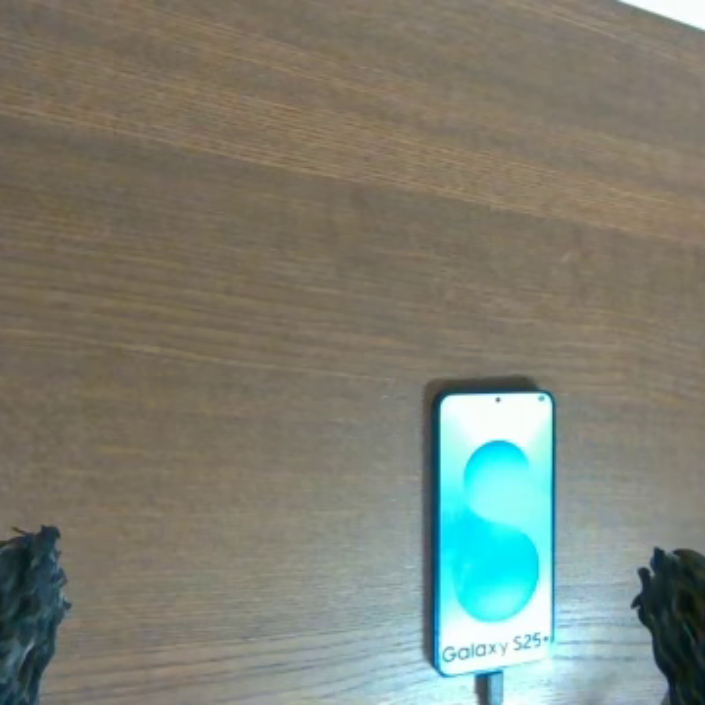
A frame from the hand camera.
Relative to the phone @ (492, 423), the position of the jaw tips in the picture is lower.
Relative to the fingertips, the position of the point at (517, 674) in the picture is lower.
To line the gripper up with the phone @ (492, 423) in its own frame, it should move 0.071 metres to the right and 0.121 metres down.
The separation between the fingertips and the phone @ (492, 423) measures 0.272 metres.
